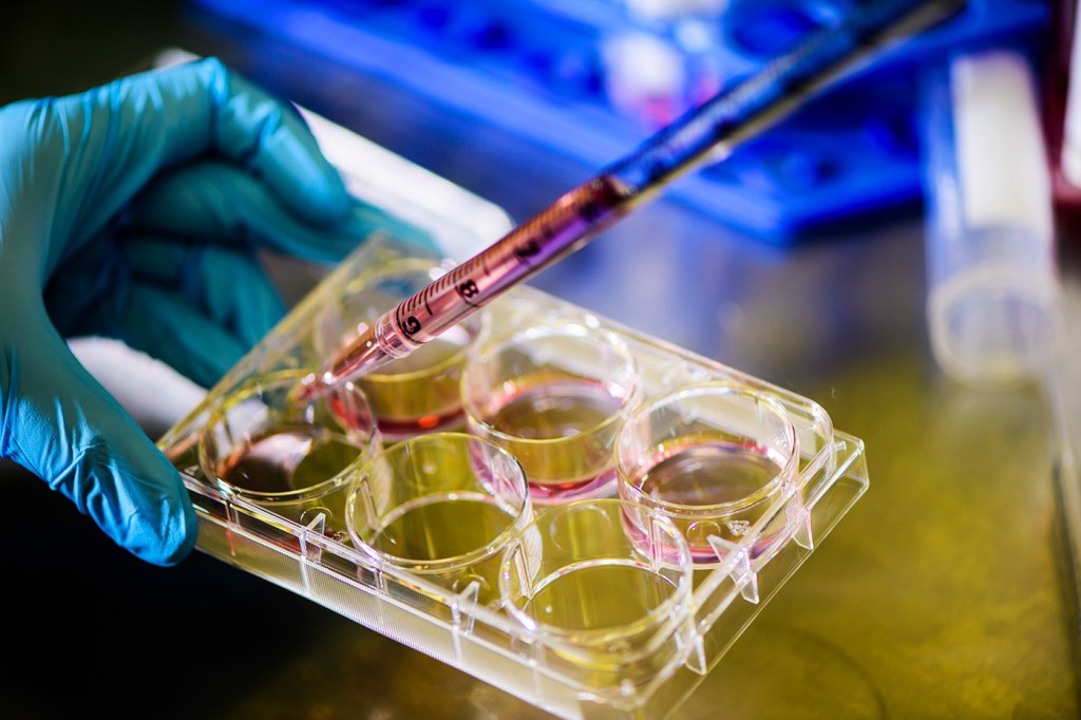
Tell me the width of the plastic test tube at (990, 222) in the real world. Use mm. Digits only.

32

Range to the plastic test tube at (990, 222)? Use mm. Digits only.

481

